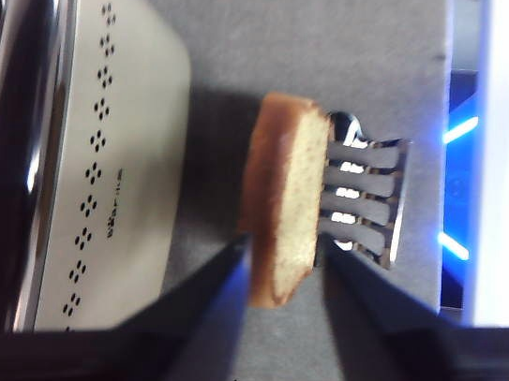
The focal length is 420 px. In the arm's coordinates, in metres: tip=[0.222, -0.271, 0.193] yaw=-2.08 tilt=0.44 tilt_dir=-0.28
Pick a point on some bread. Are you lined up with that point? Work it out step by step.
Bread: at (289, 140)
Spot straight below the gripper: (300, 228)
Gap right in the image: about -0.002 m
Gap up in the image: about 0.039 m
Image right, in the arm's axes = (cos(yaw), sin(yaw)) = (cos(-2.08), sin(-2.08)) = (-0.487, -0.873)
Image up, in the arm's axes = (-sin(yaw), cos(yaw)) = (0.873, -0.487)
Move = gap right * image right + gap up * image up = -0.002 * (-0.487, -0.873) + 0.039 * (0.873, -0.487) = (0.035, -0.017) m
Goal = tip + move = (0.222, -0.271) + (0.035, -0.017) = (0.257, -0.288) m
Length of the move = sqrt(0.035^2 + (-0.017)^2) = 0.039 m
Lined up (within 0.02 m)? 0.039 >= 0.02, so no
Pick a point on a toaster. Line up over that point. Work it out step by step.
Toaster: at (84, 71)
Spot straight below the gripper: (300, 228)
Gap right in the image: about -0.079 m
Gap up in the image: about 0.064 m
Image right, in the arm's axes = (cos(yaw), sin(yaw)) = (cos(-2.08), sin(-2.08)) = (-0.487, -0.873)
Image up, in the arm's axes = (-sin(yaw), cos(yaw)) = (0.873, -0.487)
Move = gap right * image right + gap up * image up = -0.079 * (-0.487, -0.873) + 0.064 * (0.873, -0.487) = (0.094, 0.038) m
Goal = tip + move = (0.222, -0.271) + (0.094, 0.038) = (0.316, -0.233) m
Length of the move = sqrt(0.094^2 + 0.038^2) = 0.101 m
Lined up to begin with (within 0.02 m)? 0.101 >= 0.02, so no
